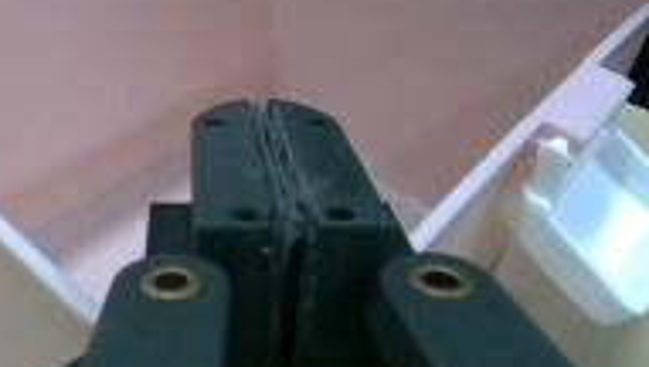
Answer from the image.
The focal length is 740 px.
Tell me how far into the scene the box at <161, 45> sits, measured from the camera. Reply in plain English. Roughly 28.6 centimeters from the viewpoint.
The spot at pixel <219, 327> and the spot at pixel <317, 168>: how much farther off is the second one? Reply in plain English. 2.7 centimeters behind.
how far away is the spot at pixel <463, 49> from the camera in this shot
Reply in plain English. Its depth is about 28.7 centimeters.
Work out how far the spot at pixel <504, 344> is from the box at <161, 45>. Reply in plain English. approx 24.4 centimeters
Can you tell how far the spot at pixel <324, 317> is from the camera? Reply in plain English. I'd estimate 8.1 centimeters.
